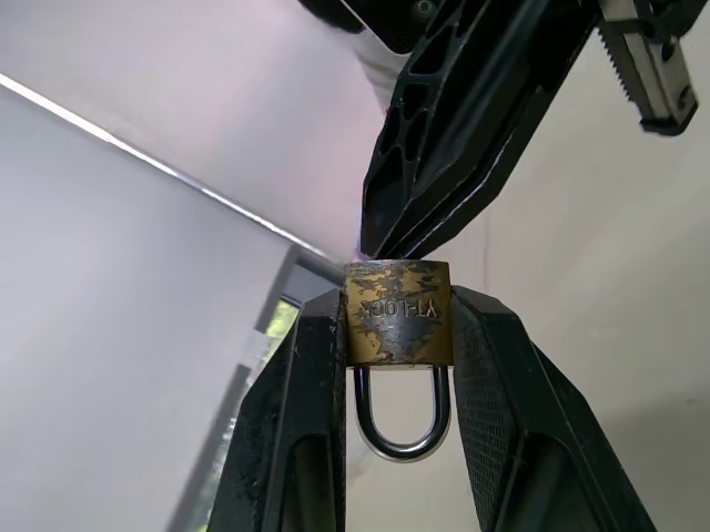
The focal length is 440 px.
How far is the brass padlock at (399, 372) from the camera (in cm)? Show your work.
Actual size ≈ 4.5 cm
Edge pixels: (398, 261), (401, 461)
Size in pixels = √((401 - 398)² + (461 - 261)²) = 200 px
Distance = focal length · actual size / size in pixels = 440 · 4.5 / 200 = 9.9 cm
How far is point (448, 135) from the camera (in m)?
0.093
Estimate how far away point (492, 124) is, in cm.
9.1
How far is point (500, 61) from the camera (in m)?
0.089
